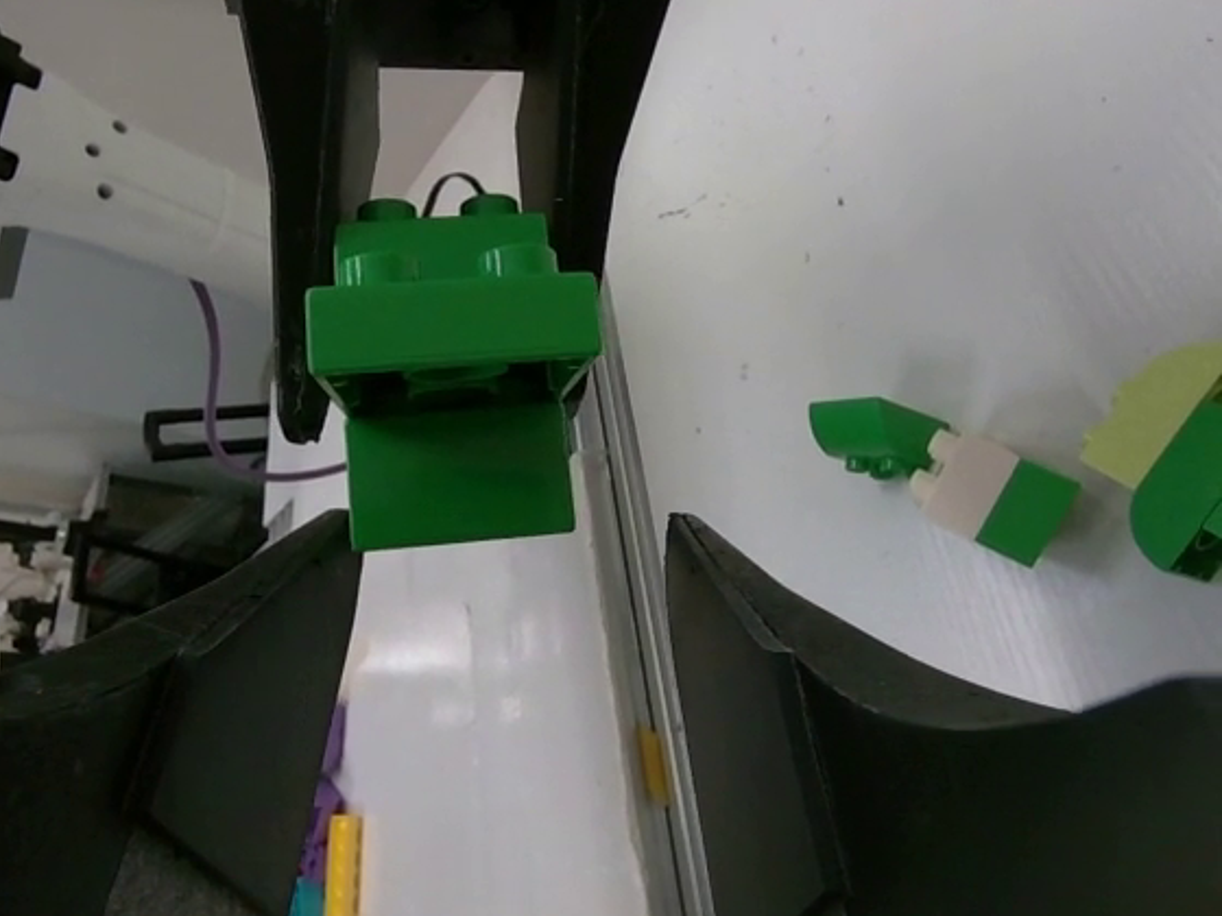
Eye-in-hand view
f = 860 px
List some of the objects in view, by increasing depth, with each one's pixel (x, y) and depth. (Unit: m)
yellow toy block: [1151, 406], 0.250 m
green and white block: [978, 489], 0.279 m

